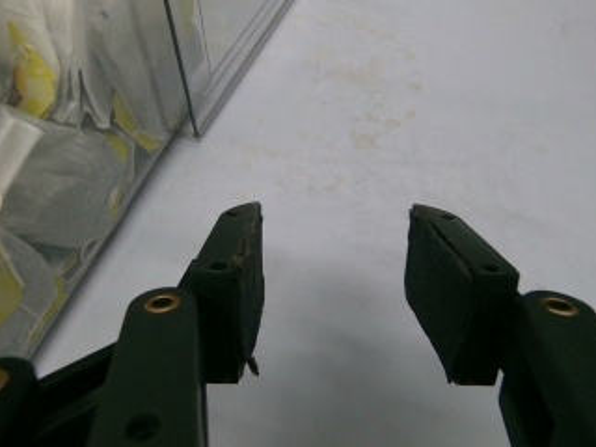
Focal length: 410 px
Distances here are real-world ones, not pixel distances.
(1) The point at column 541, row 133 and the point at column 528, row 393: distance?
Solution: 6.1 in
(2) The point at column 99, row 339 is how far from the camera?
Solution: 4.9 in
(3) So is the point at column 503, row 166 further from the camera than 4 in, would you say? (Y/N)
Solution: Y
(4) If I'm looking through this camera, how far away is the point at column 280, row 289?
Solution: 5.4 in
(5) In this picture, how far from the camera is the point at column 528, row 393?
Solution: 2.6 in
